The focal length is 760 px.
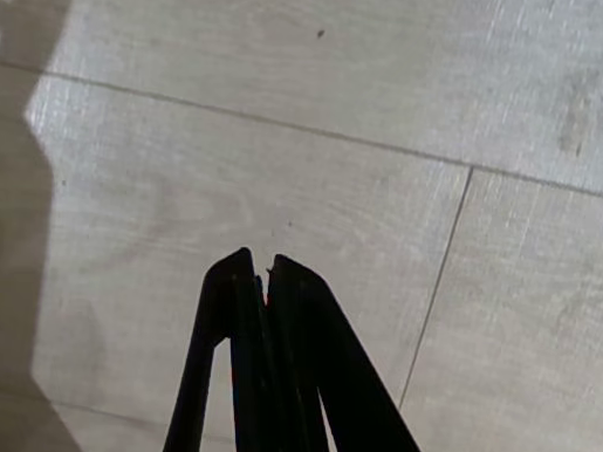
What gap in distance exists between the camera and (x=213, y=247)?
449 mm

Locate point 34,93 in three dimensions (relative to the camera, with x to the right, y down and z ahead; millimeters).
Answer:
(-155, -77, 430)

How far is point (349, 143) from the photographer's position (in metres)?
0.443

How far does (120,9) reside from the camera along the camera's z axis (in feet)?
1.398

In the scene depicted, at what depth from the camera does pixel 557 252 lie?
458mm

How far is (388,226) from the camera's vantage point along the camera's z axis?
45.2 cm

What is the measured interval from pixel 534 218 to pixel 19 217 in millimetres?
301

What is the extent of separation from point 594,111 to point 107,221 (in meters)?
0.281

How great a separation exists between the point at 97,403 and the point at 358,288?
17.8cm

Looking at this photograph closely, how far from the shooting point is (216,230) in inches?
17.60

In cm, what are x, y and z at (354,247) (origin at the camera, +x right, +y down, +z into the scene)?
(2.9, 1.3, 45.3)

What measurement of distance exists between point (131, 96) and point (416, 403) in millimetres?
251

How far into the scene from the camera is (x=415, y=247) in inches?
17.89

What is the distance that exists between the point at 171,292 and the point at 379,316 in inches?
4.97

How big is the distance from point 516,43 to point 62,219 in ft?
0.900

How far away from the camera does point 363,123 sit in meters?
0.442

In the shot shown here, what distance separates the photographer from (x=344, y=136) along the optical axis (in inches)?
17.43

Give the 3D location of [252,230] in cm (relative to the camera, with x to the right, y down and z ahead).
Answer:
(-3.0, 0.3, 44.8)
